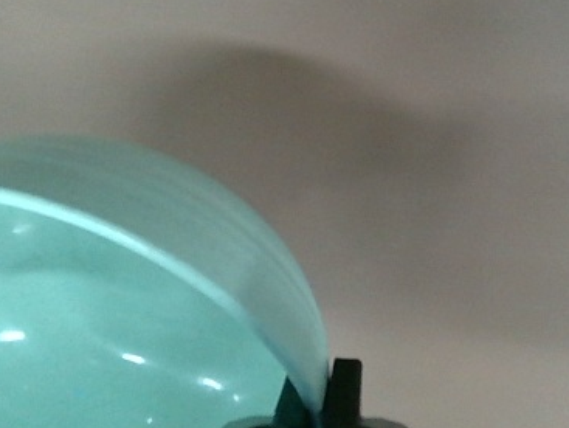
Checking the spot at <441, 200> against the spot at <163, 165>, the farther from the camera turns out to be the spot at <441, 200>.
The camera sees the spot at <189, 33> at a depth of 24cm.
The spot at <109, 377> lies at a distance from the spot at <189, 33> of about 13cm.
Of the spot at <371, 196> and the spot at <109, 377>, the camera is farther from the spot at <371, 196>.
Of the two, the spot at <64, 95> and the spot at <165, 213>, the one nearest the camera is the spot at <165, 213>.
